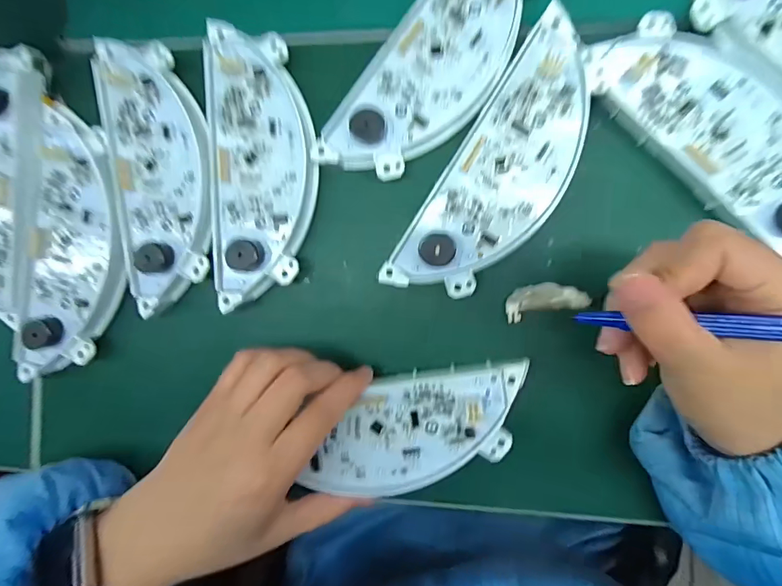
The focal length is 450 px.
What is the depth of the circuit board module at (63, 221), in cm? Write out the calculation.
Edge pixels: (47, 93), (27, 382)
Actual size ≈ 19.5 cm
Size in pixels = √((47 − 27)² + (382 − 93)²) = 290 px
Depth = focal length × actual size ÷ size in pixels = 450 × 19.5 ÷ 290 = 30.3 cm
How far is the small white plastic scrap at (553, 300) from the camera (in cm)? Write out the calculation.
Edge pixels: (504, 309), (588, 294)
Actual size ≈ 5.0 cm
Size in pixels = √((588 − 504)² + (309 − 294)²) = 85 px
Depth = focal length × actual size ÷ size in pixels = 450 × 5.0 ÷ 85 = 26.5 cm
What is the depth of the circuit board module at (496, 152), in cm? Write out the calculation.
Edge pixels: (561, 2), (383, 283)
Actual size ≈ 18.9 cm
Size in pixels = √((561 − 383)² + (283 − 2)²) = 333 px
Depth = focal length × actual size ÷ size in pixels = 450 × 18.9 ÷ 333 = 25.5 cm
